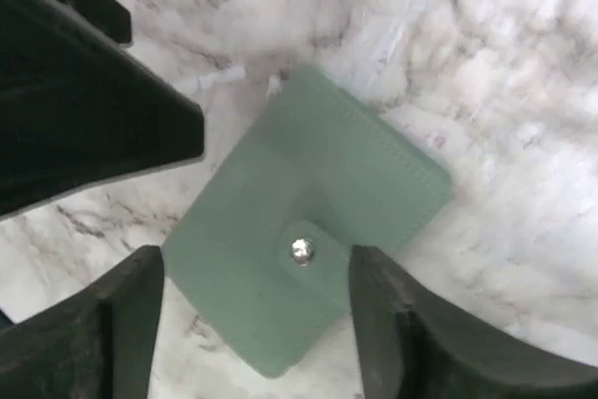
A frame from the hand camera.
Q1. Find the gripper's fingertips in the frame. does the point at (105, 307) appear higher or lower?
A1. Lower

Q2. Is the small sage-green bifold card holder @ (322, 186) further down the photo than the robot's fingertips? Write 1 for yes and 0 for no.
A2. 0

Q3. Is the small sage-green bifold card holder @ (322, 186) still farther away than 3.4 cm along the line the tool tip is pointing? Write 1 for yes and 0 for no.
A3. 1

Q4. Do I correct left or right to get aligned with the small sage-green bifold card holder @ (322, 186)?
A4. Right

